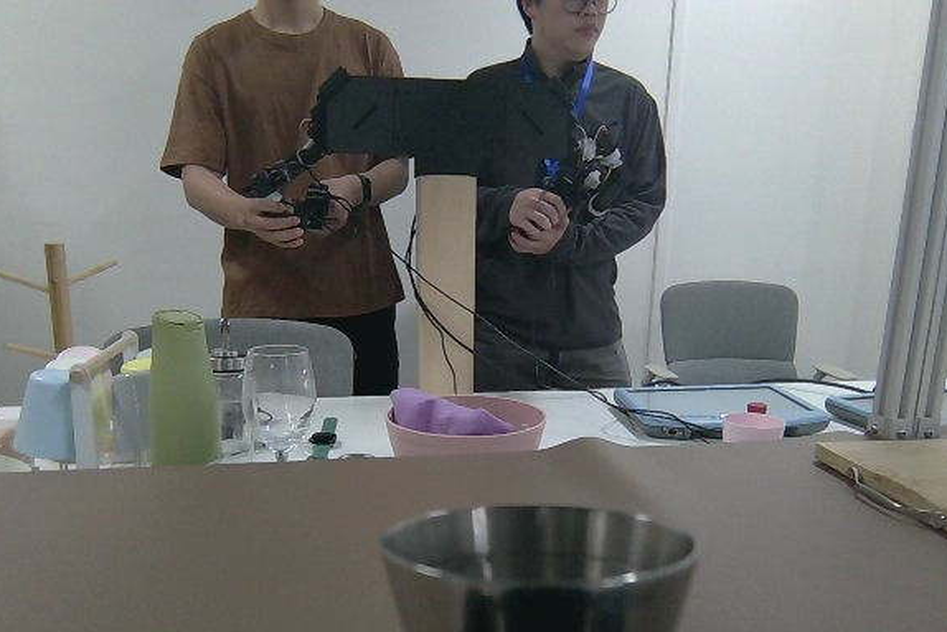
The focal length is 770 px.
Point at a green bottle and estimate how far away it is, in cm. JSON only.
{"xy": [182, 396], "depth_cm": 75.0}
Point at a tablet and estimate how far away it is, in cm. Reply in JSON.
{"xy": [670, 411], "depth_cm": 123.4}
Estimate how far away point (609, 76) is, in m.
1.623
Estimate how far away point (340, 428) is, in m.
1.221
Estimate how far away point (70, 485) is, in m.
0.658
